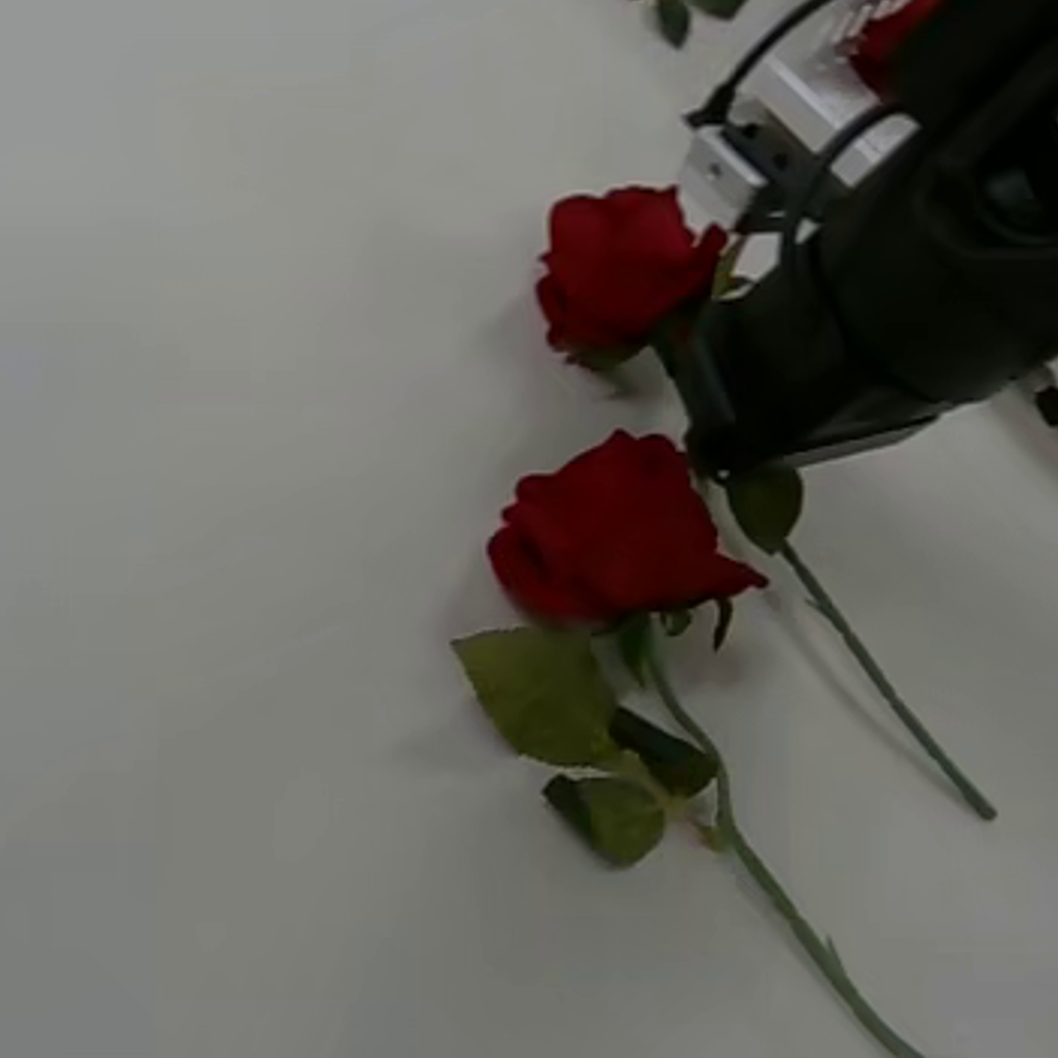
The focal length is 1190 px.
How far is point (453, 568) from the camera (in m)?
0.446
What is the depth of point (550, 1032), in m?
0.367
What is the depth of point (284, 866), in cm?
36.3
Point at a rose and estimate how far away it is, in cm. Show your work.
Location: (619, 529)
Edges: (509, 598), (704, 501)
Size in the image = sqrt((704 - 509)^2 + (598 - 501)^2) = 218 px
Actual size: about 7.8 cm
Distance from the camera = focal length * actual size / size in the image = 1190 * 7.8 / 218 = 42.6 cm
